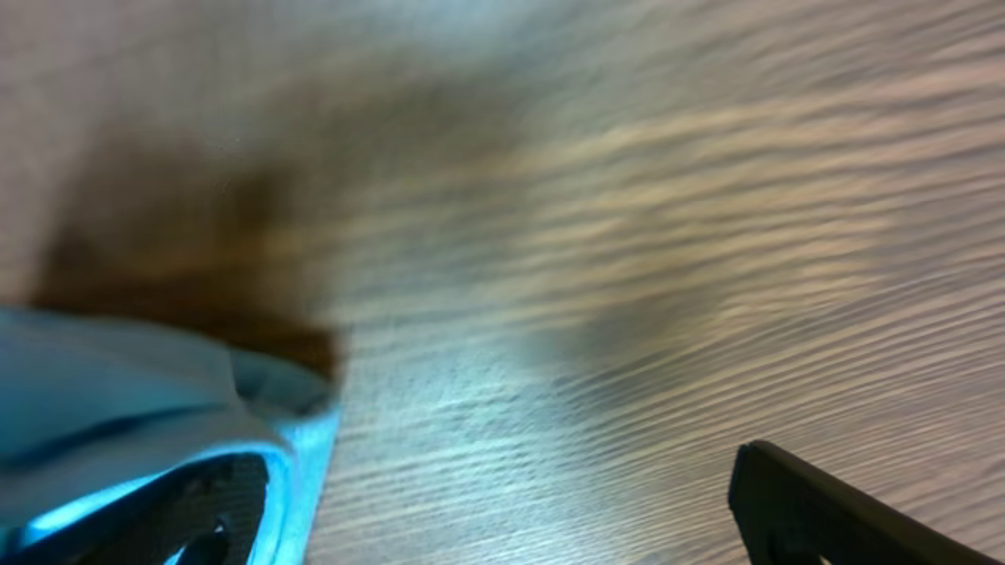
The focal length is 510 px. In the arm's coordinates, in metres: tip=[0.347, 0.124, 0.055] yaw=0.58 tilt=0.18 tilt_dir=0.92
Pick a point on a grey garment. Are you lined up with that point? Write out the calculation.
Grey garment: pixel (134, 400)
Spot straight below the gripper: (464, 325)
Offset right in the picture ~ -0.081 m
Offset up in the picture ~ -0.003 m
Picture right, in the arm's axes = (cos(yaw), sin(yaw)) = (cos(0.58), sin(0.58)) = (0.836, 0.548)
Picture up, in the arm's axes = (-sin(yaw), cos(yaw)) = (-0.548, 0.836)
Move = offset right * picture right + offset up * picture up = -0.081 * (0.836, 0.548) + (-0.003) * (-0.548, 0.836) = (-0.066, -0.047) m
Target = tip + move = (0.347, 0.124) + (-0.066, -0.047) = (0.281, 0.077) m
Distance to move = sqrt((-0.066)**2 + (-0.047)**2) = 0.081 m
Lined up (within 0.02 m)? 0.081 >= 0.02, so no
